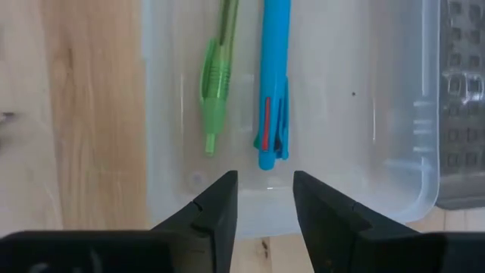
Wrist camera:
Question: Find: distance between gripper tips and the blue pen at (x=271, y=139). Measure in metres. A rough figure will do.
Answer: 0.02m.

Question: Please report the up or down distance, in the wrist camera image, between the gripper's pointing line and the green pen at (x=216, y=70). Measure in metres. A rough figure will do.
Answer: Up 0.04m.

Question: 0.06m forward along the gripper axis — would that still leave it short of the green pen at (x=216, y=70)?
Answer: No.

